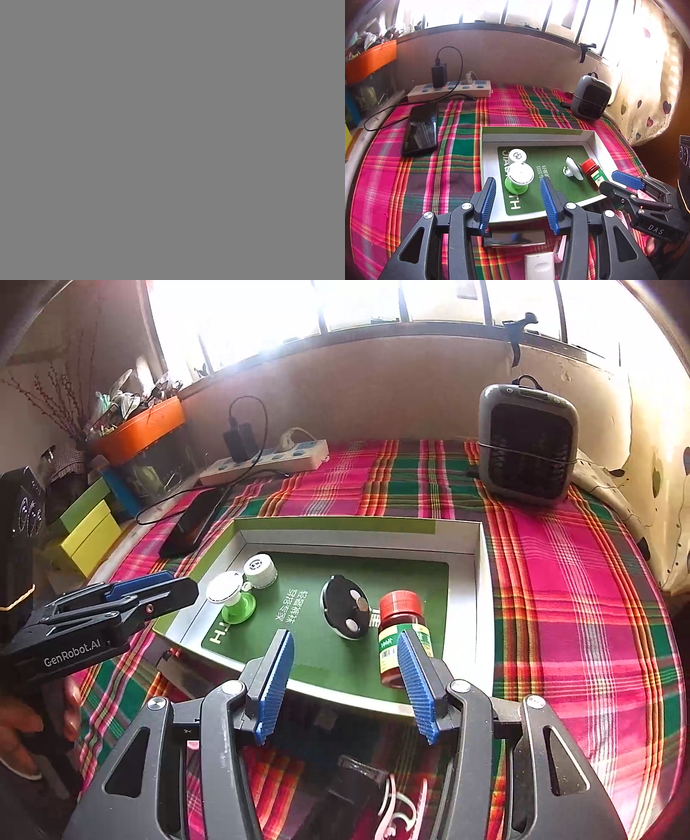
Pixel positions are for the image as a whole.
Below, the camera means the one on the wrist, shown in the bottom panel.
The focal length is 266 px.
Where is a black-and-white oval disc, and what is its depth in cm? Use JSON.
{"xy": [345, 609], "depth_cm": 17.2}
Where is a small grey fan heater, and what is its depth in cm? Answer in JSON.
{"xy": [528, 446], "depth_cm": 20.6}
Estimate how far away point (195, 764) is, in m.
0.128
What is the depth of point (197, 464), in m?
0.584
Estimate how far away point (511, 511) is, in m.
0.245
